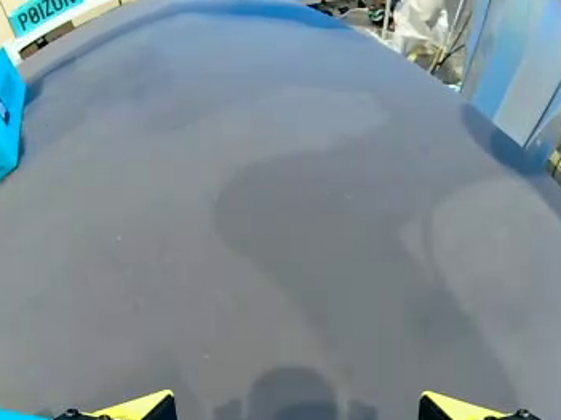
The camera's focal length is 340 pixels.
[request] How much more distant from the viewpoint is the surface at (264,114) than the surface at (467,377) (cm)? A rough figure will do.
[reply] 20 cm behind.
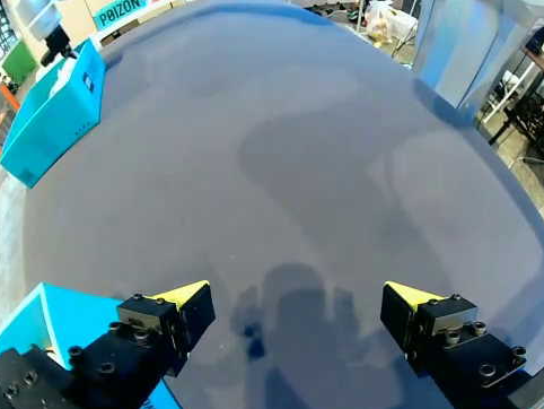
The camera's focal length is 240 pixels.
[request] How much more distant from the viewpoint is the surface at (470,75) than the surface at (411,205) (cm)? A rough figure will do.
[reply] 19 cm behind.
